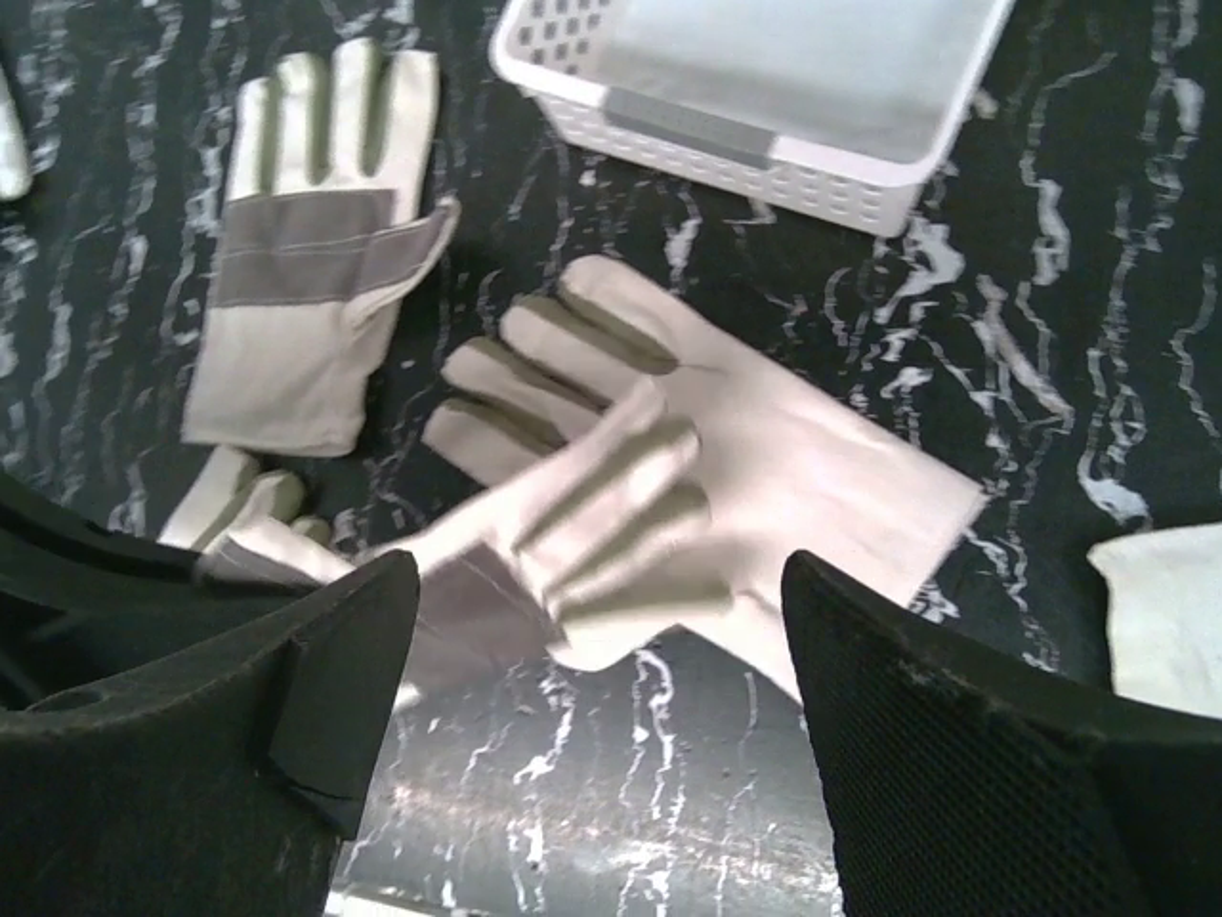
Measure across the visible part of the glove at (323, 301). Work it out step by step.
Physical size ≈ 25.6 cm
Opposite edges: (297, 453), (368, 40)
Size in the image = √((368 - 297)² + (453 - 40)²) = 419 px
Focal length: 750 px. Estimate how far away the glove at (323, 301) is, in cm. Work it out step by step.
Depth = focal length · physical size / size in the image = 750 · 25.6 / 419 = 45.8 cm
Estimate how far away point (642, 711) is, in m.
0.375
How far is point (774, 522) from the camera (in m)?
0.364
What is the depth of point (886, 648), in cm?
9.5
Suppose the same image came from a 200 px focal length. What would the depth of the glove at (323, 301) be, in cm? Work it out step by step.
Depth = focal length · physical size / size in the image = 200 · 25.6 / 419 = 12.2 cm
